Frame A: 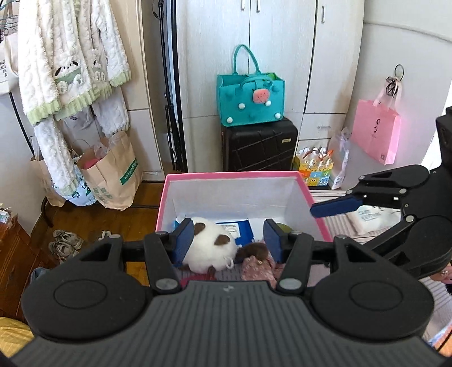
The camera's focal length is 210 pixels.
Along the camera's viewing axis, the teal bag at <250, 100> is 84 cm out.
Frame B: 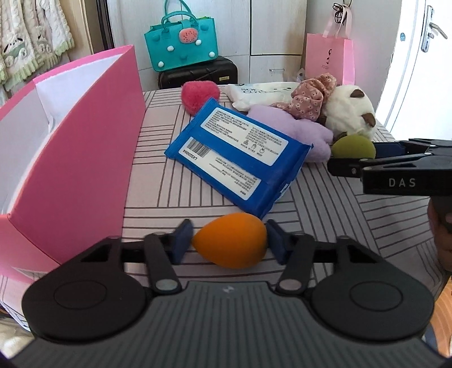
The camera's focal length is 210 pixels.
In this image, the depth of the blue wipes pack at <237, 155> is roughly 20 cm.
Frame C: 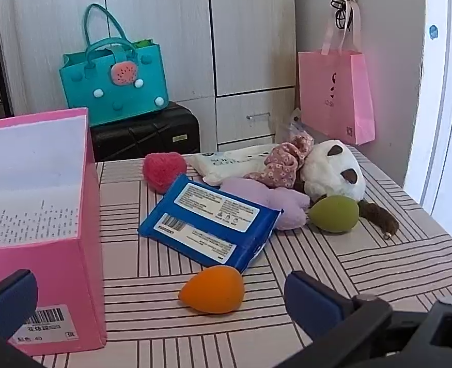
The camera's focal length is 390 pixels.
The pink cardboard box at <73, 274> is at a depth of 22 cm.
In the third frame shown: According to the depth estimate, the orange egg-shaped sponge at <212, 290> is 30 cm from the camera.
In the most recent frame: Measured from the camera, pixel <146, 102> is 109 cm away.
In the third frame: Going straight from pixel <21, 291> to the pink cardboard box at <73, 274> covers 13 cm.
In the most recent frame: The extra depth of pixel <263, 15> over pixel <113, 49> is 27 cm.
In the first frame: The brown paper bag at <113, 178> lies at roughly 90 cm from the camera.
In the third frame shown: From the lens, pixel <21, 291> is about 11 cm away.
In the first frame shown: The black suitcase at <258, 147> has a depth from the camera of 94 cm.
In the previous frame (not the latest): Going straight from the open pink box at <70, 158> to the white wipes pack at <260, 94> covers 25 cm.
